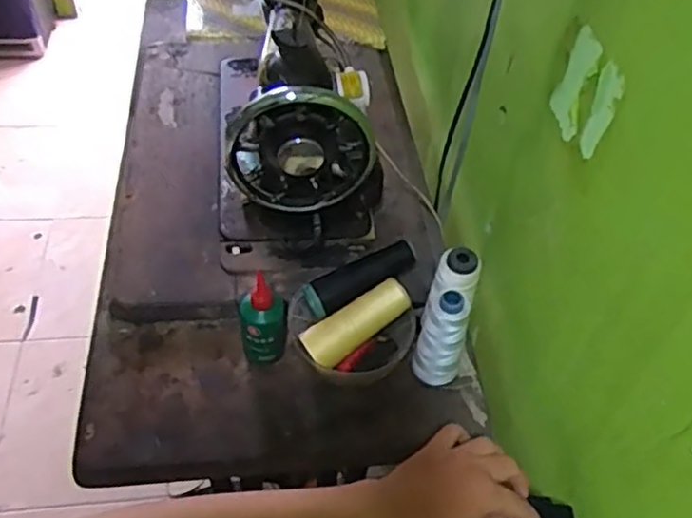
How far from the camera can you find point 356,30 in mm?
1107

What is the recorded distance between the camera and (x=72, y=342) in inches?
62.32

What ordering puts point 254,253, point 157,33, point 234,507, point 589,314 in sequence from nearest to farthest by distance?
1. point 234,507
2. point 589,314
3. point 254,253
4. point 157,33

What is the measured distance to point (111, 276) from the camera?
0.748 m

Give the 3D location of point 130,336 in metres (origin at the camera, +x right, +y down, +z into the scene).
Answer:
(-0.221, 0.080, 0.696)

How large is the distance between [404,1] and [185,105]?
1.467 ft

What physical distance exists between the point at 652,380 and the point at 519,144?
0.310m

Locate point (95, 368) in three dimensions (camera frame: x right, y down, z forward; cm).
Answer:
(-24.9, 10.9, 67.4)

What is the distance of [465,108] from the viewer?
28.96 inches

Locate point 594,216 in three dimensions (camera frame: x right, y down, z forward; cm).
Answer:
(20.2, -3.5, 54.6)

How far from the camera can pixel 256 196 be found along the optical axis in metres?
0.673

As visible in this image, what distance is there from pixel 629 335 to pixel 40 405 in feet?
4.663

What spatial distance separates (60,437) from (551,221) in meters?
1.354

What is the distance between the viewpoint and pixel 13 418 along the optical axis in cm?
153.7

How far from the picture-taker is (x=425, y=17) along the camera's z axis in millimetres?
1085

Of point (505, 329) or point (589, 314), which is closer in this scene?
point (589, 314)

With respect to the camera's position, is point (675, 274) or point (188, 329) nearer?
point (675, 274)

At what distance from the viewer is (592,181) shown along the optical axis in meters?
0.543

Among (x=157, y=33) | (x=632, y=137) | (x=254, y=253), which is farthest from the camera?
(x=157, y=33)

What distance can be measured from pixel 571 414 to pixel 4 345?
1.404 m

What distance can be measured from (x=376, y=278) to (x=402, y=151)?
26.6 centimetres

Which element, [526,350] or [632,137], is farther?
[526,350]

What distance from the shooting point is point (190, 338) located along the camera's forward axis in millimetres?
700
